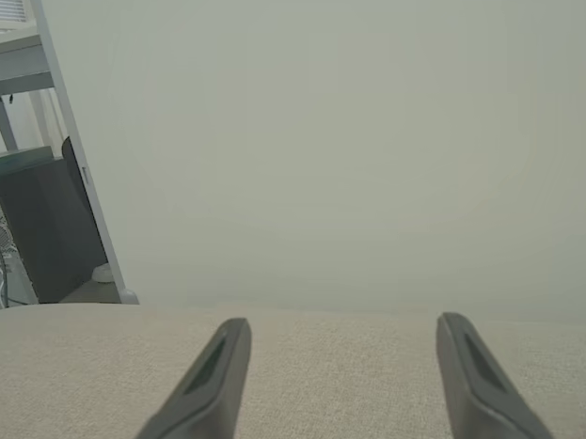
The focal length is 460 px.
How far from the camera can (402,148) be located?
0.720m

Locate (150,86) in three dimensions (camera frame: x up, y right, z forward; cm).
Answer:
(22.4, -24.4, 86.3)

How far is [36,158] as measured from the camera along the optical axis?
5.592ft

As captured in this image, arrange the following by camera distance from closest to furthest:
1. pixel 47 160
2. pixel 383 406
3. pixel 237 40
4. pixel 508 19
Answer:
pixel 383 406 < pixel 508 19 < pixel 237 40 < pixel 47 160

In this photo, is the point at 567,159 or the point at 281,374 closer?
the point at 281,374

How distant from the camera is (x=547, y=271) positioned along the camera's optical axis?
26.80 inches

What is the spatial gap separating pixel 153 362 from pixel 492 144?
0.538 meters

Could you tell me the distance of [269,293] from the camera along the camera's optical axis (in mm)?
890

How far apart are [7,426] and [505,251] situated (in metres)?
0.661

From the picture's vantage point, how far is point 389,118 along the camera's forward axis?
0.716 meters

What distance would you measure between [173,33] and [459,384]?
83.1 centimetres

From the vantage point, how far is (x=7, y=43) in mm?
970

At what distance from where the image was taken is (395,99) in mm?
705

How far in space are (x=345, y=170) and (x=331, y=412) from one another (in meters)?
0.498

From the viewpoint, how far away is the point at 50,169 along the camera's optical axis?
174.9cm

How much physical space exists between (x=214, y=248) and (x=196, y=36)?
14.29 inches

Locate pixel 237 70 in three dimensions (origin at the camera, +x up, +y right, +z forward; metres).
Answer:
(0.232, -0.086, 0.789)

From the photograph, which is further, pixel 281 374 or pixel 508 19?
pixel 508 19

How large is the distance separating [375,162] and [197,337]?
0.411m

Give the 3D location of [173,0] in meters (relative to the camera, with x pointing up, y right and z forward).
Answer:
(0.338, -0.184, 0.797)

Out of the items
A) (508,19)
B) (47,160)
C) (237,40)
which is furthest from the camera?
(47,160)

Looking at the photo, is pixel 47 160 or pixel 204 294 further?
pixel 47 160

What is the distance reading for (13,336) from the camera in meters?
0.561
